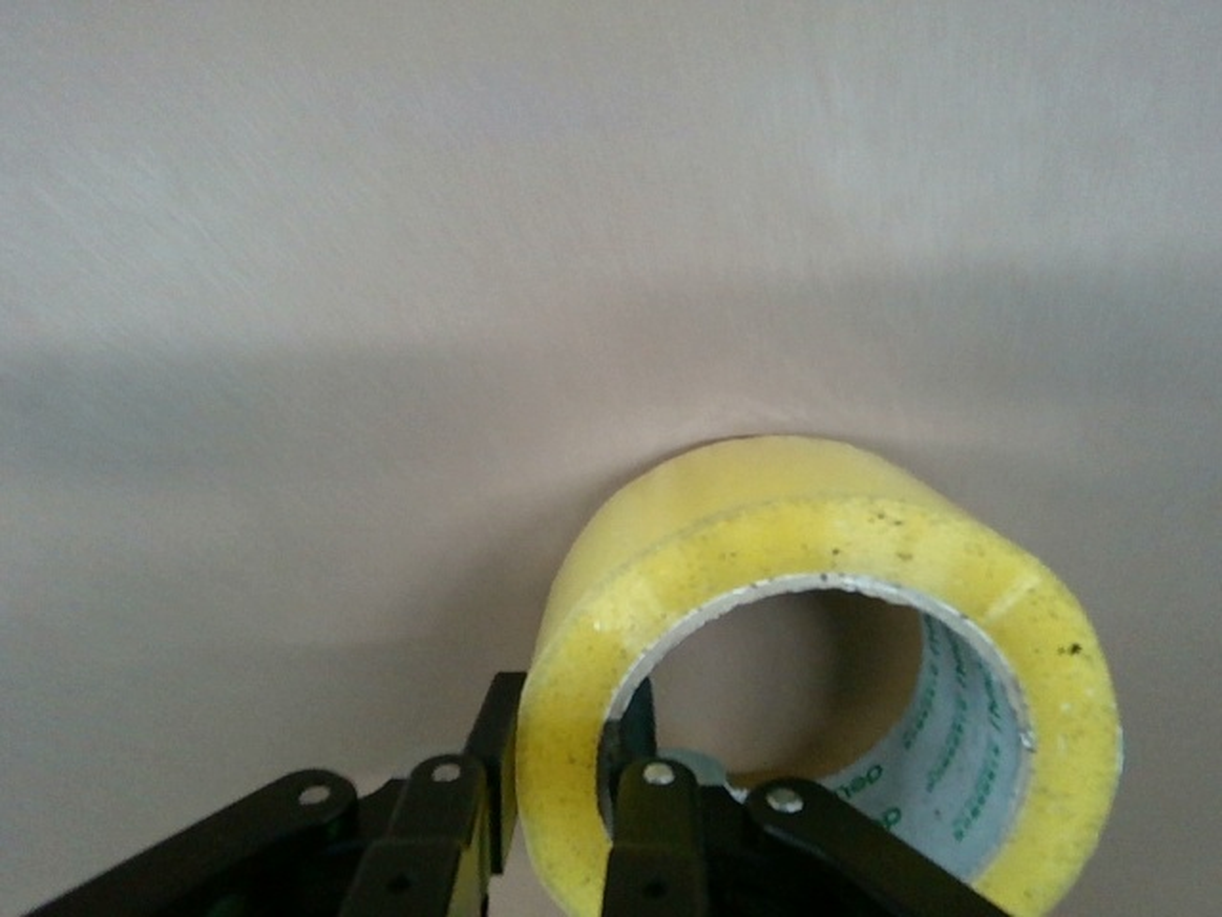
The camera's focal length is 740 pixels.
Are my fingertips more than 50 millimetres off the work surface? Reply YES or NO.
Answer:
NO.
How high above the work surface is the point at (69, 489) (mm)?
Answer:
It's 0 millimetres up.
